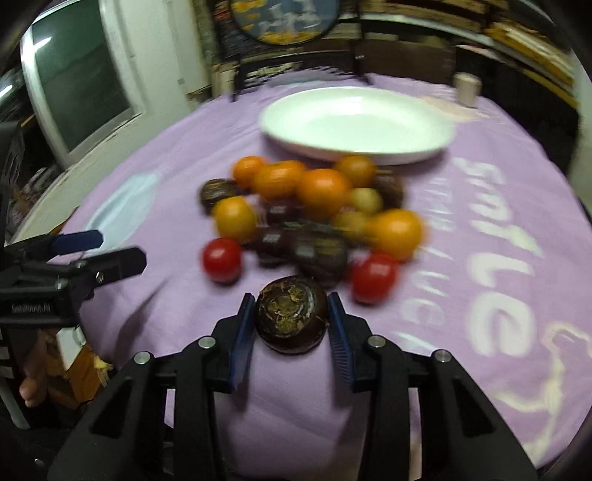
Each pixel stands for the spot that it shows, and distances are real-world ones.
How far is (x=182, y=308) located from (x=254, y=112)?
37.4cm

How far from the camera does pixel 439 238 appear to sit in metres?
0.15

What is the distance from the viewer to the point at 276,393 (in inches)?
3.98

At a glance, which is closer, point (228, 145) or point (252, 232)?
point (252, 232)

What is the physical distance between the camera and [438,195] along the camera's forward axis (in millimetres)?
184

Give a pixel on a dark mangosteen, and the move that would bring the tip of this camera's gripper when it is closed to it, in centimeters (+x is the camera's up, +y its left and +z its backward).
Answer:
(292, 315), offset (0.3, 0.2, 2.8)

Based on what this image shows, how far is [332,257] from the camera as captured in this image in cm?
13.1

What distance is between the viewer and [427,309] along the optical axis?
12.0 centimetres

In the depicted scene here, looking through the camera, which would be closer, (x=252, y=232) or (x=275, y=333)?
(x=275, y=333)

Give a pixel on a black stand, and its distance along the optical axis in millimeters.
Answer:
[296, 66], 509 millimeters

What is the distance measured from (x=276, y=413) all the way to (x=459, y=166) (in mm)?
299

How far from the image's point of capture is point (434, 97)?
1.318 feet

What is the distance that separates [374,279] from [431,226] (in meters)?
0.09

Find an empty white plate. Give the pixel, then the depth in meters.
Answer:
(355, 125), 0.283 meters

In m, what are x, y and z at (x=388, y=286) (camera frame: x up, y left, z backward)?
(-0.025, -0.053, -0.119)

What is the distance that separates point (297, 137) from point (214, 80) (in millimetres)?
1474

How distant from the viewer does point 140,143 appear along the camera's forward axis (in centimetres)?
103.9

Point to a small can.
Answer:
(467,86)

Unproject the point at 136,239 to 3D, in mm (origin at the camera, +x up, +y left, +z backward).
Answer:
(2, 164, -197)

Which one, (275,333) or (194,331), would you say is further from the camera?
(194,331)

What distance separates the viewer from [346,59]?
0.49 meters
